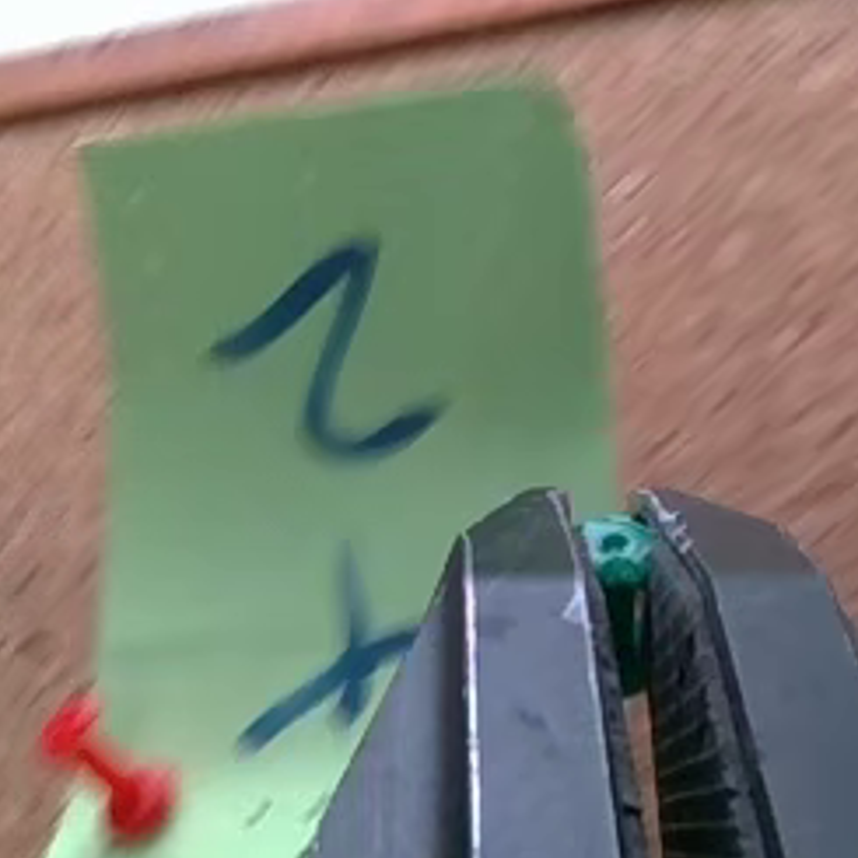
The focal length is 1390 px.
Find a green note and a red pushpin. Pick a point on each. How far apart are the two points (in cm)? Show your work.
Green note: at (337, 488), depth ≈ 13.1 cm
Red pushpin: at (113, 775), depth ≈ 11.7 cm
Difference in the image plane ≈ 3.0 cm
Depth difference = 13.1 - 11.7 = 1.4 cm
Distance = √(difference in the image plane² + depth difference²) = √(3.0² + 1.4²) = 3.3 cm
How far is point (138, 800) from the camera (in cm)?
11.8
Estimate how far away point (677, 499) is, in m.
0.096
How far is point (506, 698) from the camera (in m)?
0.072
